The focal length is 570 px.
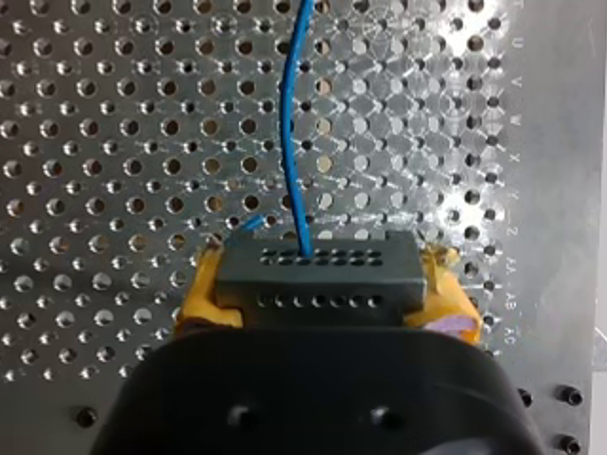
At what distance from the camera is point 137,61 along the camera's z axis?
11.54 inches

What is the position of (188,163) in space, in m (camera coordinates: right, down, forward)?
(-0.060, -0.033, 0.300)

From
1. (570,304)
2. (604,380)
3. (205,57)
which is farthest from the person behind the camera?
(604,380)

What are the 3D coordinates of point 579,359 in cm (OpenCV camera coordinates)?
(15.8, 7.5, 32.2)

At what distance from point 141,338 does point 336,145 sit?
0.487 ft

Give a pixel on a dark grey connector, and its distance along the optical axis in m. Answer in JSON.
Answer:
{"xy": [317, 262], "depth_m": 0.122}

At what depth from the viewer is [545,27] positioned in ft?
0.98

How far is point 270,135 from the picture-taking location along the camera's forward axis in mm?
300

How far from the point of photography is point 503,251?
313mm

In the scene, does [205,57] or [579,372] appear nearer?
[205,57]

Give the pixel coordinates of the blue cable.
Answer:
[285,133]

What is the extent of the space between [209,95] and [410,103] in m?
0.11

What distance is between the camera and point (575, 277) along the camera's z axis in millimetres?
316

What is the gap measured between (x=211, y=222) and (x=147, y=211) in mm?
34

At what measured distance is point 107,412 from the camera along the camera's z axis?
1.031ft

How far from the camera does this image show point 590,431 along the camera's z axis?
326 mm

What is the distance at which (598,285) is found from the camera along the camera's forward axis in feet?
1.11

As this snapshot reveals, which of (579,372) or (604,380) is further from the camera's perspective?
(604,380)

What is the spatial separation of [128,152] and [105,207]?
0.103 ft
